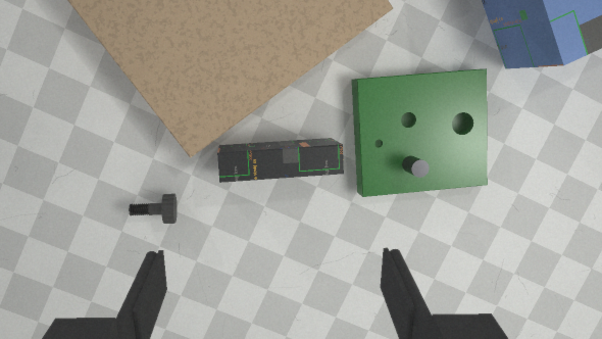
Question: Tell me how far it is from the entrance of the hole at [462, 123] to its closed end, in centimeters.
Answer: 1

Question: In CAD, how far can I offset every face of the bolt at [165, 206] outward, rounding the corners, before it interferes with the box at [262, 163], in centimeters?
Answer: 3

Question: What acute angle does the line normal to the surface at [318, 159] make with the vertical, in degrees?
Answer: 0

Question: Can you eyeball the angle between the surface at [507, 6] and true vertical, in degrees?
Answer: 0

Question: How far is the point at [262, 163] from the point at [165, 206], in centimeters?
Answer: 7

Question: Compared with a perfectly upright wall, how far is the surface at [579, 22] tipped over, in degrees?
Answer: 90

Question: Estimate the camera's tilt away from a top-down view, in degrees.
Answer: 13

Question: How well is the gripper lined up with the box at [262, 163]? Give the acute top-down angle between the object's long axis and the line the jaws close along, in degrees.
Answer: 3

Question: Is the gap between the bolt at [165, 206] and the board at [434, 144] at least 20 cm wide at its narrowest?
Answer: Nope.

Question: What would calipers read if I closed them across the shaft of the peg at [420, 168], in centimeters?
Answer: 1

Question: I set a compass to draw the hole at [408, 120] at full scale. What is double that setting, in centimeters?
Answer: 1

